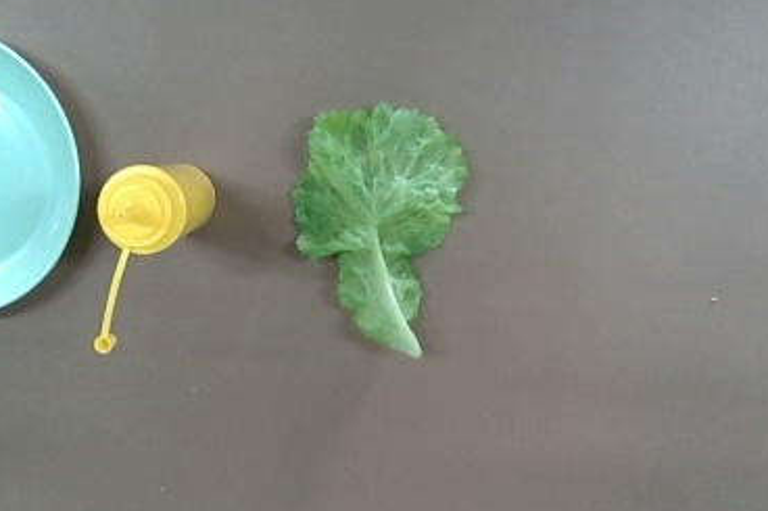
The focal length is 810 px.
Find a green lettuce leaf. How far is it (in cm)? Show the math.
Location: (387, 172)
Edge pixels: (347, 307), (402, 108)
Apparent span = sqrt((402 - 347)**2 + (307 - 108)**2) = 206 px
Physical span ~ 14.1 cm
Distance from the camera = focal length * physical span / apparent span = 810 * 14.1 / 206 = 55.4 cm
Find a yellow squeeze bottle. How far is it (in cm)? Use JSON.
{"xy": [151, 203], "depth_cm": 42.0}
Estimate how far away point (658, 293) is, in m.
0.573
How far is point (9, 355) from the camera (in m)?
0.600
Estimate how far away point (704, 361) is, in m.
0.582
